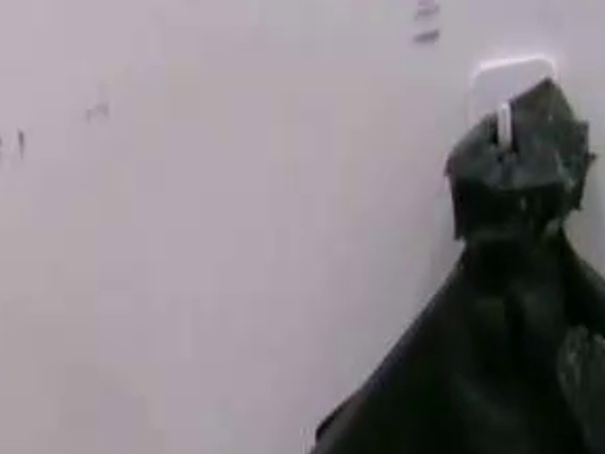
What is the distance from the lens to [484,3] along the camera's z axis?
580 millimetres

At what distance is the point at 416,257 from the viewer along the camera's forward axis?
55.0 centimetres

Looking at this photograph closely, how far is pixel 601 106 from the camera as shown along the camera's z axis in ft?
1.69

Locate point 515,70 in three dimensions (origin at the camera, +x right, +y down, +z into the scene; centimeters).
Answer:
(15.6, -8.6, 55.9)

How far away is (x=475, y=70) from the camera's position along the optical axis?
0.58 metres

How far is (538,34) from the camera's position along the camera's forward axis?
550 millimetres

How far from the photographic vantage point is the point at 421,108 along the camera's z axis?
1.920ft

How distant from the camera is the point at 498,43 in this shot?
570 mm

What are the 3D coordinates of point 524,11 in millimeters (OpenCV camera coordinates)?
(161, -118, 559)

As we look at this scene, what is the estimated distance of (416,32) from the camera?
607 millimetres

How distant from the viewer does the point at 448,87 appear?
0.59 meters
